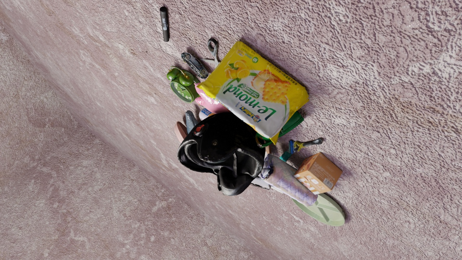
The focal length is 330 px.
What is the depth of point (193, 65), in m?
1.01
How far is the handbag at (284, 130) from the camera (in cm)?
91.1
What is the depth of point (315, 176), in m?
0.98
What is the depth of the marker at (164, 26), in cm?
97.8
